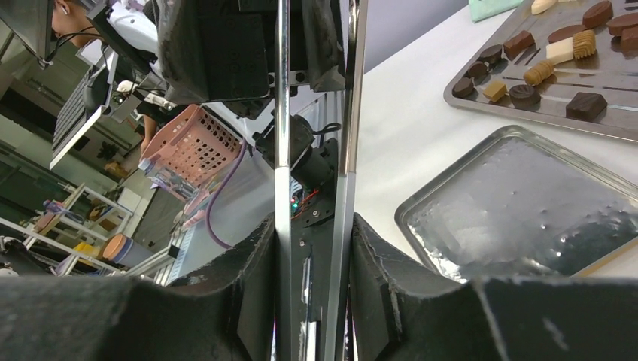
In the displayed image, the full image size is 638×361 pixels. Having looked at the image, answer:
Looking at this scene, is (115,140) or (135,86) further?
(115,140)

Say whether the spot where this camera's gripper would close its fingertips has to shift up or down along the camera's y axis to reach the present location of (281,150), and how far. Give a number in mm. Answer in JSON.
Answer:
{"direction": "up", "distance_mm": 29}

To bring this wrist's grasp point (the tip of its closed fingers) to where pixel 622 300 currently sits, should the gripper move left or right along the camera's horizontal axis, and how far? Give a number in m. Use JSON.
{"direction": "right", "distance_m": 0.032}

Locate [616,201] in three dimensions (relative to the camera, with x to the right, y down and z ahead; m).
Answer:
(0.260, 0.017, 0.280)

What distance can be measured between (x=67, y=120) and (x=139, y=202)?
4.156 metres

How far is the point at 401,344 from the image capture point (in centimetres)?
5.9

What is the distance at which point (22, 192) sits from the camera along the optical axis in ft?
13.968

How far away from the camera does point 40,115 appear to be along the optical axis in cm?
452.0

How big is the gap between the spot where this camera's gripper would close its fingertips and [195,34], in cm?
12.1

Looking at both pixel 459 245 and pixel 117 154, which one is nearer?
pixel 459 245

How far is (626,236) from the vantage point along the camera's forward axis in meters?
0.261

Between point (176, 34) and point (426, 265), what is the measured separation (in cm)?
32.7

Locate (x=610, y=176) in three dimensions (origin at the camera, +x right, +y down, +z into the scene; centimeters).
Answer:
(26.8, -0.5, 29.5)

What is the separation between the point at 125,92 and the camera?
2.555 feet

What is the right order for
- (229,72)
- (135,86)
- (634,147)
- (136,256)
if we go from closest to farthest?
(229,72)
(634,147)
(135,86)
(136,256)

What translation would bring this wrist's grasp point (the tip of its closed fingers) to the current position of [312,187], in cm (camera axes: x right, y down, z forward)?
(-0.7, -0.6, 42.5)

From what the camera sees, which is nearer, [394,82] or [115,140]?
[394,82]

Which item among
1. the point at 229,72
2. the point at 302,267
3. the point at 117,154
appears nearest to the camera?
the point at 229,72

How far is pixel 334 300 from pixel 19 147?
19.141 ft

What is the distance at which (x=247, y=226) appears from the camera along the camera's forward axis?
0.675 metres

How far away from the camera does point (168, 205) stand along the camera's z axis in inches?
156.31

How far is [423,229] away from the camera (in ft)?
1.280

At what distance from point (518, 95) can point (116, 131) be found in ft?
18.870

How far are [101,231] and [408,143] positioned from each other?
16.356 feet

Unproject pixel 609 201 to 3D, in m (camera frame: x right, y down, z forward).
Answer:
(0.257, 0.018, 0.283)

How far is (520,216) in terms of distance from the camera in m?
0.325
